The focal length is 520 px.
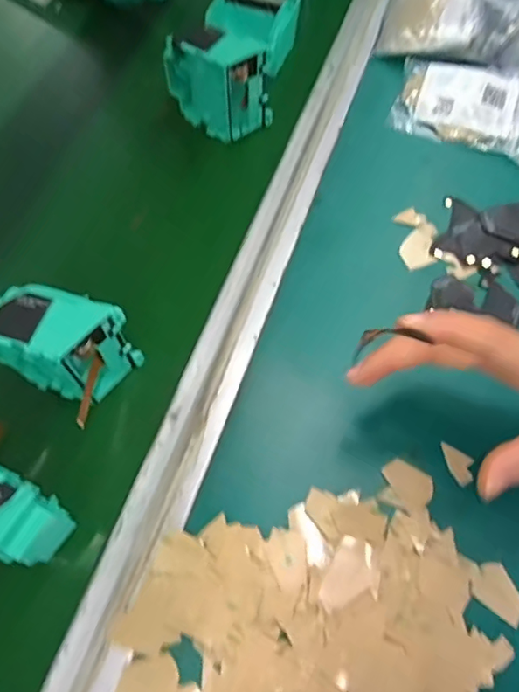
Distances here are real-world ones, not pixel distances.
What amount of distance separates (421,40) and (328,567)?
44.7cm

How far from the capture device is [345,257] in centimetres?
38.1

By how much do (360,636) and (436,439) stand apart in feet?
0.407

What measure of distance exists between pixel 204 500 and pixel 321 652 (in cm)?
10.1

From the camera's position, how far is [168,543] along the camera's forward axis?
0.296m

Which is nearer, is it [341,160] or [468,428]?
[468,428]

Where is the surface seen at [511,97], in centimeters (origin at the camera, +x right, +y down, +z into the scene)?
(21.4, -21.1, 42.9)

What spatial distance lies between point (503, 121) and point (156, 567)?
1.417 ft

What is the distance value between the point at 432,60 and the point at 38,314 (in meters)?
0.410

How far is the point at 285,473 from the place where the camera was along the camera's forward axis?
321 millimetres

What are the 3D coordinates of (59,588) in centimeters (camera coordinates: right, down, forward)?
(-18.4, 22.4, 48.9)

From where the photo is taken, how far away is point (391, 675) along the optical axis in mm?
263

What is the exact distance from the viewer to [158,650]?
0.277 metres

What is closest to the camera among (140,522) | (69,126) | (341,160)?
(140,522)

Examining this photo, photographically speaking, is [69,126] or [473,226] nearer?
[473,226]

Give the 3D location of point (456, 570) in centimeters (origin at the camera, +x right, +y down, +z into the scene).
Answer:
(11.2, 12.7, 29.1)

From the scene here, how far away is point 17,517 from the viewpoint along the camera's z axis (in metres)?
0.249

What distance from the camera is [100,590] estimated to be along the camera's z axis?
11.54 inches

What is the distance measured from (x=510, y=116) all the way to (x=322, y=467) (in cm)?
33.7

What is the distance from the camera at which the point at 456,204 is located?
40.9cm

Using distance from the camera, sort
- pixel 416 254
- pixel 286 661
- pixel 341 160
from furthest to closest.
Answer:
pixel 341 160
pixel 416 254
pixel 286 661

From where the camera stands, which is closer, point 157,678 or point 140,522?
point 157,678

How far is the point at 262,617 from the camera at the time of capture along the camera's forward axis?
0.914 feet
